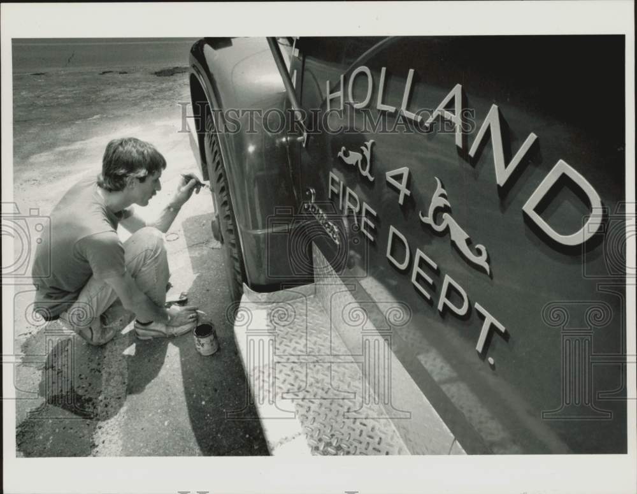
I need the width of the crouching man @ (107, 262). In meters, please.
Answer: 0.55 m
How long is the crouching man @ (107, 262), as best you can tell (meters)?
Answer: 0.91 m
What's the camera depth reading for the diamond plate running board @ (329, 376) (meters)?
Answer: 1.78 m
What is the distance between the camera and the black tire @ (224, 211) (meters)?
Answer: 2.21 m
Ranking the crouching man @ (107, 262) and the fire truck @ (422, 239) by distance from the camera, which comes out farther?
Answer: The crouching man
